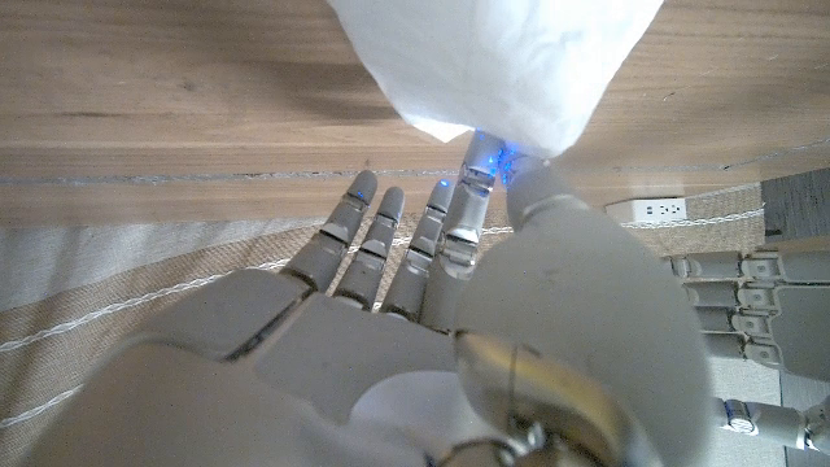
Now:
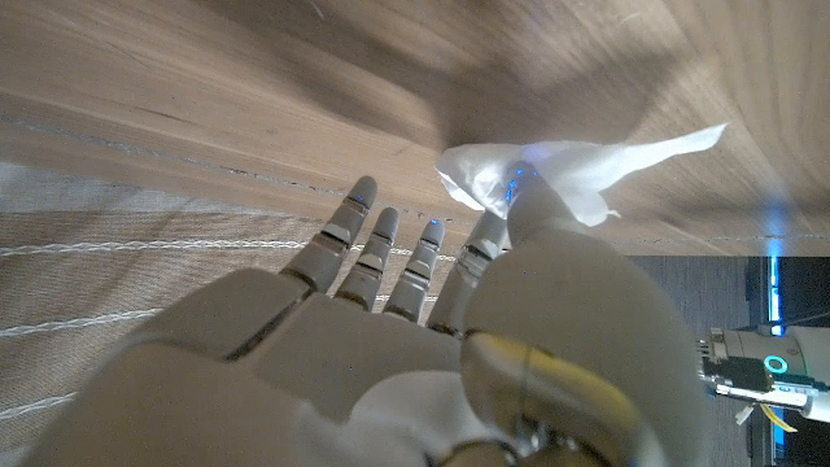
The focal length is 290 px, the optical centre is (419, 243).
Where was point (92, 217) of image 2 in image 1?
[199, 252]
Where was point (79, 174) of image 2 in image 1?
[176, 217]
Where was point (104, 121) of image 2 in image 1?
[98, 157]
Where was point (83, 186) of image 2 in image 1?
[190, 227]
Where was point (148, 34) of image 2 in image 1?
out of view
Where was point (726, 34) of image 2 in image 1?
out of view
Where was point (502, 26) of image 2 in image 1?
out of view
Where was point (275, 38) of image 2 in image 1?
out of view
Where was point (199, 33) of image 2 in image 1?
out of view
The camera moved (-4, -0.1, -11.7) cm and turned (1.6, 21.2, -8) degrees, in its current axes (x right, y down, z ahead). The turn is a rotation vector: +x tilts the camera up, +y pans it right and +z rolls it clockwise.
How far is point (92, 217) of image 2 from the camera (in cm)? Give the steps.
Same point in image 1: (199, 252)
Lens distortion: small
With the camera's turn undone = (199, 252) rotated by (-1.6, -21.2, 8) degrees = (-51, 210)
Disparity in x = -51 - 92 = -143 px
Pixels from centre = -51 - 419 = -470 px
Depth = (focal length × move right - pixels from centre × move ahead) / disparity = (290 × (-4) - (-470) × (-11.7)) / (-143) = (-1160 - 5499) / (-143) = -6659 / (-143) = 46.6 cm
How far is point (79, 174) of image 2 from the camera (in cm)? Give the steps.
Same point in image 1: (176, 217)
Lens distortion: small
With the camera's turn undone = (176, 217) rotated by (-1.6, -21.2, 8) degrees = (-93, 149)
Disparity in x = -93 - 79 = -172 px
Pixels from centre = -93 - 419 = -512 px
Depth = (focal length × move right - pixels from centre × move ahead) / disparity = (290 × (-4) - (-512) × (-11.7)) / (-172) = (-1160 - 5990.4) / (-172) = -7150.4 / (-172) = 41.6 cm
